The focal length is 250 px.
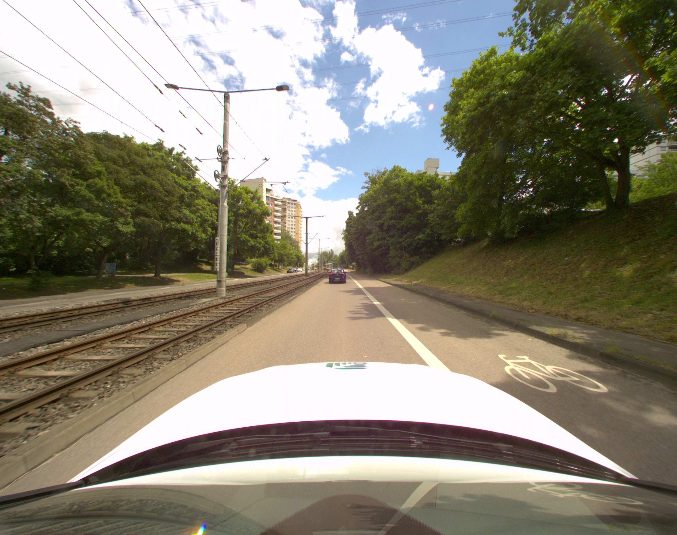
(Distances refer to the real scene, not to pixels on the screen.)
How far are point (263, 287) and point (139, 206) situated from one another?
10.5 meters

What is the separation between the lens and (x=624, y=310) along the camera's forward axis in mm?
5841

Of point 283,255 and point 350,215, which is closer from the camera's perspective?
point 350,215

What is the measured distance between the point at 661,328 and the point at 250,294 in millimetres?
13772

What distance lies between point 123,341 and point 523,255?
55.6ft

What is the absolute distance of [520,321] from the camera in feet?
19.8

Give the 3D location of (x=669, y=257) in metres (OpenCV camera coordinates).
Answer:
(9.22, -0.23, 7.16)

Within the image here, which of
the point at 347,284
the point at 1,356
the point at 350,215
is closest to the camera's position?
the point at 1,356

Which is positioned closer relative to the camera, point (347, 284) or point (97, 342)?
point (97, 342)

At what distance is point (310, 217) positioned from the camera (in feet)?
141

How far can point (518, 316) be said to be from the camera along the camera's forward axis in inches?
264

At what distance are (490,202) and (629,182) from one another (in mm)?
8237

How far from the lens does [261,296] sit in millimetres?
14122

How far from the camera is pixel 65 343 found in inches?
205

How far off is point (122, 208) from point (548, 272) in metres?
22.8

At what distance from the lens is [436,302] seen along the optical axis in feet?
35.8

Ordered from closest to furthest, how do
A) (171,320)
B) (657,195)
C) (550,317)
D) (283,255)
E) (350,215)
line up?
(550,317) < (171,320) < (657,195) < (350,215) < (283,255)

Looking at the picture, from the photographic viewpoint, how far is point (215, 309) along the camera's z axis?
949 centimetres

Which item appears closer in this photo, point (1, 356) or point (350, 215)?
point (1, 356)

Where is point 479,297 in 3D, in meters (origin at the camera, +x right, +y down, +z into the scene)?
(5.78, 1.34, 10.75)

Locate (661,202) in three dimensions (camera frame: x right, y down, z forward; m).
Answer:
(13.09, -2.58, 10.41)

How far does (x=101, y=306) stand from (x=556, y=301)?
1573 centimetres

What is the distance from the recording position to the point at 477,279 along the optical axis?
1397cm
